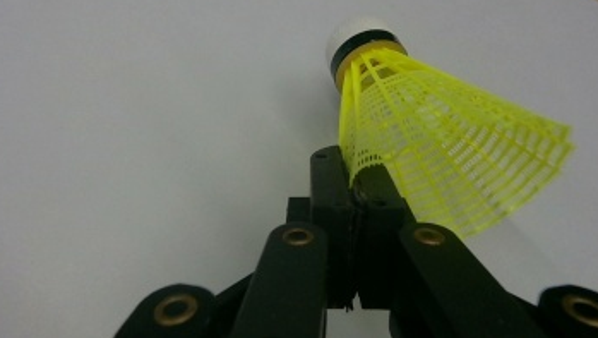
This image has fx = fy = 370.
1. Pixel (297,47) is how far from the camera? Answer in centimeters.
Around 16.5 cm.
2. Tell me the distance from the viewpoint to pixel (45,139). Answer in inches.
Around 4.9 in.
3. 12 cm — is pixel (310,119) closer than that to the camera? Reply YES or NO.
NO.
